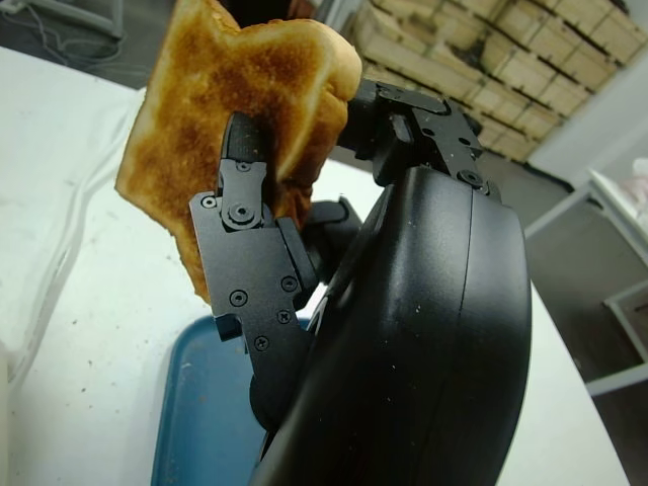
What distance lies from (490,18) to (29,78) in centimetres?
316.3

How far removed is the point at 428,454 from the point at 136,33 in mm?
2424

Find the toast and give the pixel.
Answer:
(208, 86)

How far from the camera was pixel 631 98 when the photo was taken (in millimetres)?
2554

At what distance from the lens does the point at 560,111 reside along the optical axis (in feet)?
8.948

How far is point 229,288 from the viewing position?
0.233 feet

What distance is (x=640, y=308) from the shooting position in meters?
2.084

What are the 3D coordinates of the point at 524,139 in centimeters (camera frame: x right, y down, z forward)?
(205.6, -95.7, 292.9)

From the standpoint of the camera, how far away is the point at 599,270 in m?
2.422

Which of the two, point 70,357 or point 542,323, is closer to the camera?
point 70,357

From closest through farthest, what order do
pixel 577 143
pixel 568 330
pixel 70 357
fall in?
pixel 70 357 < pixel 568 330 < pixel 577 143

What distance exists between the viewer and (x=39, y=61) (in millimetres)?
357

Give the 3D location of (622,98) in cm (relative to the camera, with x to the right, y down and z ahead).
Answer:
(272.0, -122.4, 257.2)

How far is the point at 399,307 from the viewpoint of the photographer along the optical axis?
0.056 m

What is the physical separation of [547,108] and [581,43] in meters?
0.542

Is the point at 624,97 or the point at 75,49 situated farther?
the point at 624,97

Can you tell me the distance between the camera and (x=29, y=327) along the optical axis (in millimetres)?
197

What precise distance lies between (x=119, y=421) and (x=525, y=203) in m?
3.088
